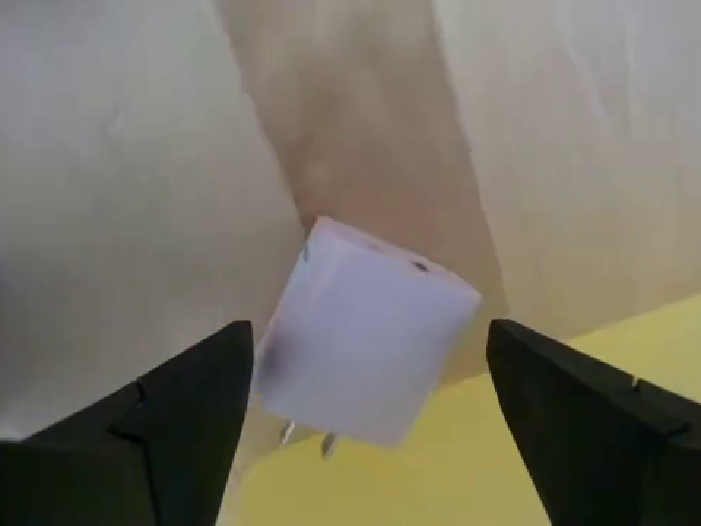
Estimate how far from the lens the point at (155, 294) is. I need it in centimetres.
Approximately 12 cm.

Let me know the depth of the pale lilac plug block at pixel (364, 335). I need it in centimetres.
Maybe 10 cm.

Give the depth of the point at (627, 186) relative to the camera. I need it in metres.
It's 0.13 m away.

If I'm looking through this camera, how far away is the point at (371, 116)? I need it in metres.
I'd say 0.12 m.

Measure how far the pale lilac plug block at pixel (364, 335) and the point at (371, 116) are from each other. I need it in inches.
About 2 in apart.

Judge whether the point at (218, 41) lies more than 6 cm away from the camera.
Yep

